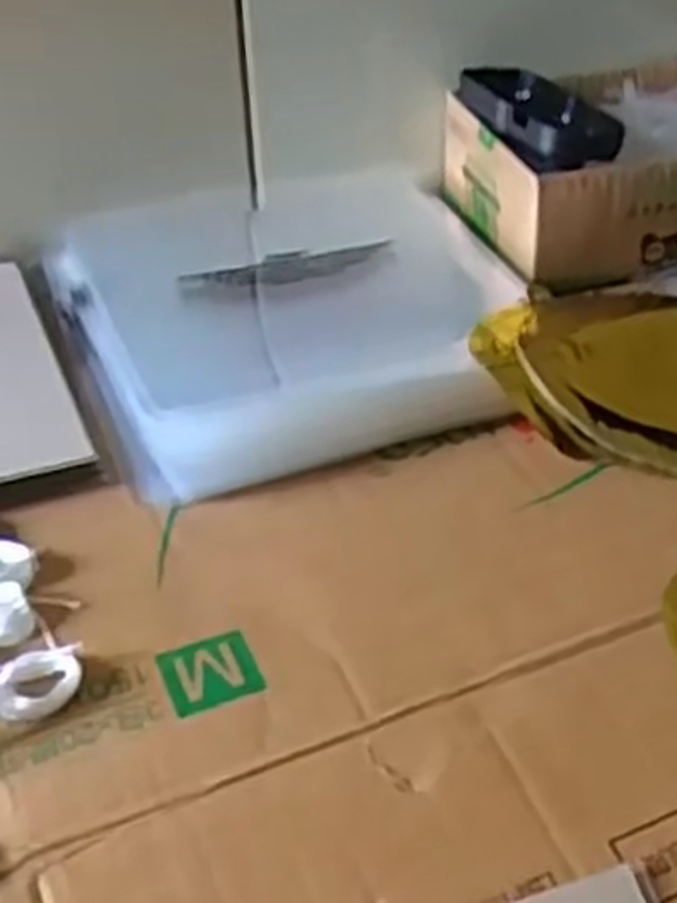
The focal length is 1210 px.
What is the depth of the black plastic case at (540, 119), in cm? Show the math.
Opposite edges: (461, 70), (607, 162)
Real size ~ 9.4 cm
Size in pixels = sqrt((607 - 461)**2 + (162 - 70)**2) = 173 px
Distance = focal length * real size / size in pixels = 1210 * 9.4 / 173 = 65.7 cm
